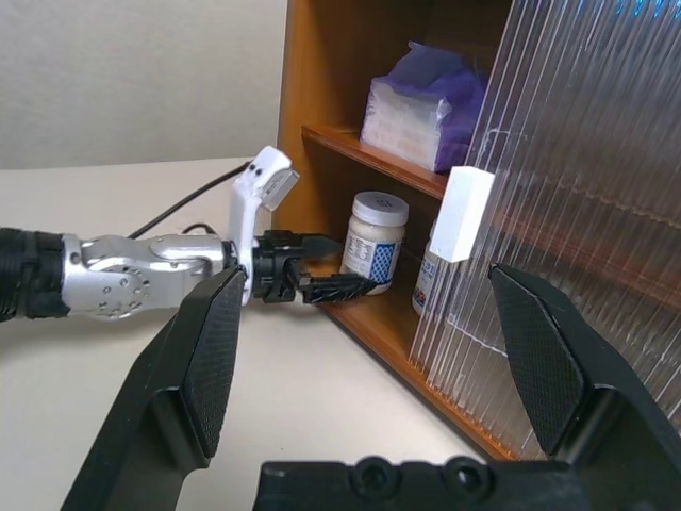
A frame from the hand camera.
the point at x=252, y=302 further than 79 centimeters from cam No.
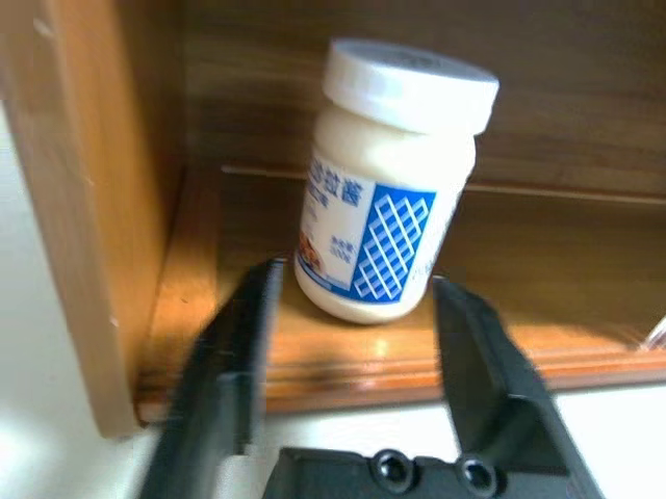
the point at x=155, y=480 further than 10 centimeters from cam No.
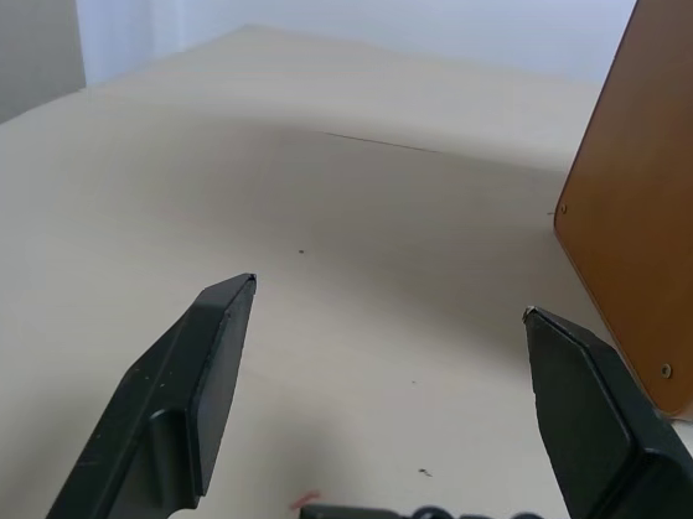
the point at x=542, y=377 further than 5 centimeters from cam Yes.
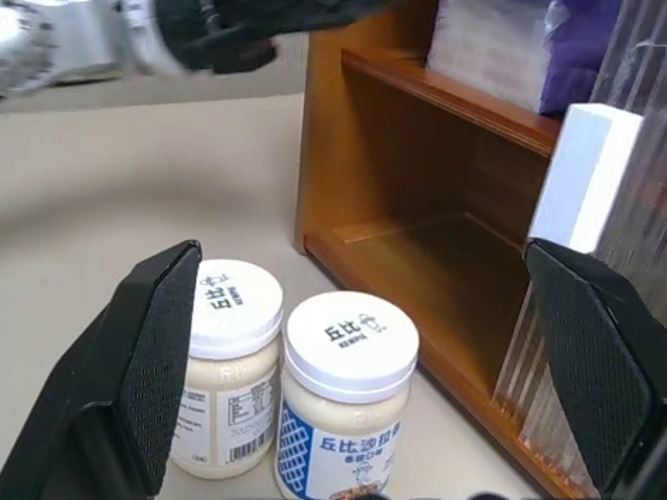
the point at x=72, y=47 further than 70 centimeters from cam No.
